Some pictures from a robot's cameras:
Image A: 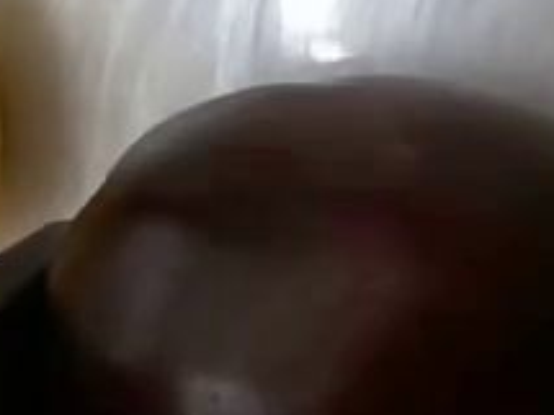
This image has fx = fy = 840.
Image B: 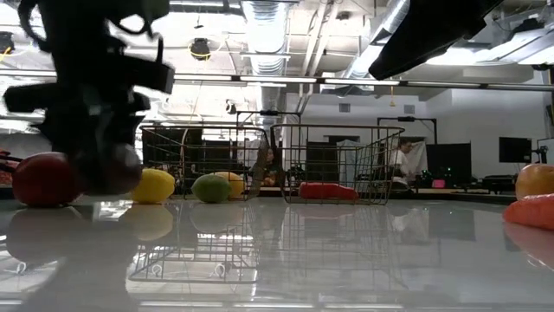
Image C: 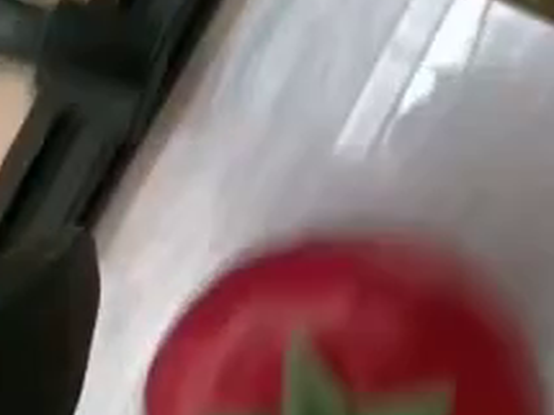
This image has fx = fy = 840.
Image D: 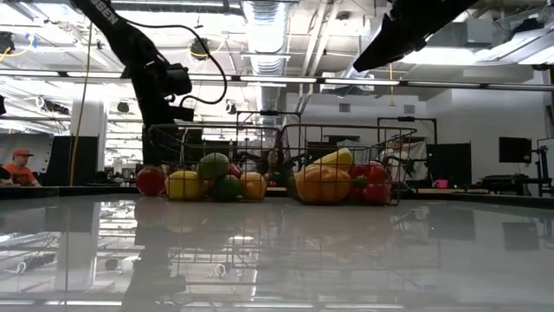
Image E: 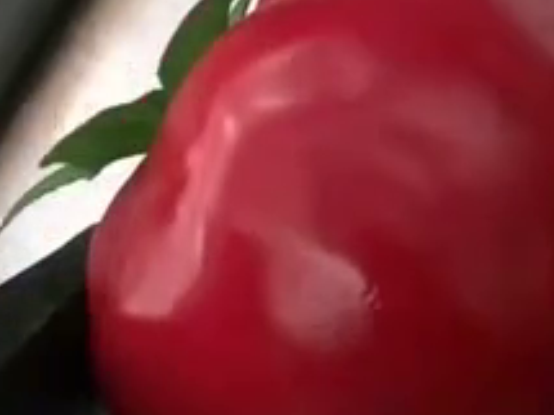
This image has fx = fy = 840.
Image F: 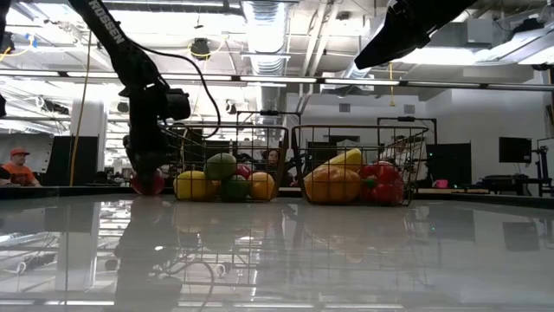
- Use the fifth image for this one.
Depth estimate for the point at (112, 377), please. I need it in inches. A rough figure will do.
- Around 3 inches.
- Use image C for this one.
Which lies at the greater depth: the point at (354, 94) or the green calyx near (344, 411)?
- The point at (354, 94) is more distant.
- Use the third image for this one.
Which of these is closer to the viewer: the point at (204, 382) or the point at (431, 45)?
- The point at (204, 382) is in front.
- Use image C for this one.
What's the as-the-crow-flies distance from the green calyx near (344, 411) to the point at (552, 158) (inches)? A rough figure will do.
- About 3 inches, straight-line.
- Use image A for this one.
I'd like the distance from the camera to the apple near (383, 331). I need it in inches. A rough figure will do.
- Looks like 3 inches.
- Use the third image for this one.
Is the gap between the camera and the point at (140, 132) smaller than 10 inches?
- yes
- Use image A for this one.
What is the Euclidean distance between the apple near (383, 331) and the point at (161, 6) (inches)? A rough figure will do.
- approx 4 inches
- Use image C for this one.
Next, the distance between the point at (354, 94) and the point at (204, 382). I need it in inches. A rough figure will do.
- Roughly 3 inches in a straight line.
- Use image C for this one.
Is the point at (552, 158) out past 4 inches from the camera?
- yes
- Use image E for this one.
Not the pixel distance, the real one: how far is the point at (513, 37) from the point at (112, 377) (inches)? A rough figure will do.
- Around 2 inches.
